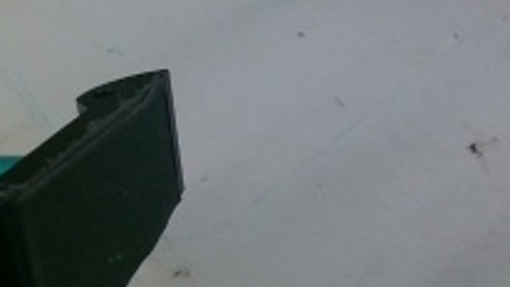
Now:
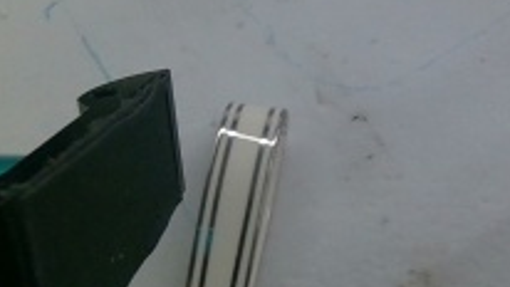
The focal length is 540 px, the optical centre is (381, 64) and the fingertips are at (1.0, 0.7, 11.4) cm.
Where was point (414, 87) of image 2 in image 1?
[243, 228]
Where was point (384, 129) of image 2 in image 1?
[208, 283]
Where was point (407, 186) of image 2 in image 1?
out of view
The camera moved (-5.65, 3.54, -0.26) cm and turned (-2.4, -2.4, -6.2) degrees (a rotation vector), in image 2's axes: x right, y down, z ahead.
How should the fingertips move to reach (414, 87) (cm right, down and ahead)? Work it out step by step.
Match in image 1: (243, 228)
Lens distortion: small
Corrected for the turn = (243, 228) rotated by (2.4, 2.4, 6.2) degrees = (253, 188)
Disparity in x = 253 − 414 = -161 px
Pixels from centre = 253 − 381 = -128 px
Depth = (focal length × move right − pixels from centre × move ahead) ÷ disparity = (540 × (-5.65) − (-128) × (-0.26)) ÷ (-161) = (-3051 − 33.28) ÷ (-161) = -3084.28 ÷ (-161) = 19.2 cm
Right of the camera = (x − centre x) × depth ÷ focal length = (414 − 381) × 19.2 ÷ 540 = 1.2 cm
Down from the camera = (y − centre y) × depth ÷ focal length = (87 − 64) × 19.2 ÷ 540 = 0.8 cm
Offset = (right, down, depth) − fingertips = (1.2, 0.8, 19.2) − (1.0, 0.7, 11.4) = (0.2, 0.1, 7.8) cm
If I closed now, would that point be between the fingertips? no
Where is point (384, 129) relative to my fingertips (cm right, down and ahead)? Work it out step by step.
Match in image 1: (208, 283)
Lens distortion: small
Corrected for the turn = (208, 283) rotated by (2.4, 2.4, 6.2) degrees = (214, 236)
Disparity in x = 214 − 384 = -170 px
Pixels from centre = 214 − 381 = -167 px
Depth = (focal length × move right − pixels from centre × move ahead) ÷ disparity = (540 × (-5.65) − (-167) × (-0.26)) ÷ (-170) = (-3051 − 43.42) ÷ (-170) = -3094.42 ÷ (-170) = 18.2 cm
Right of the camera = (x − centre x) × depth ÷ focal length = (384 − 381) × 18.2 ÷ 540 = 0.1 cm
Down from the camera = (y − centre y) × depth ÷ focal length = (129 − 64) × 18.2 ÷ 540 = 2.2 cm
Offset = (right, down, depth) − fingertips = (0.1, 2.2, 18.2) − (1.0, 0.7, 11.4) = (-0.9, 1.5, 6.8) cm
If I closed now, would that point be between the fingertips? no
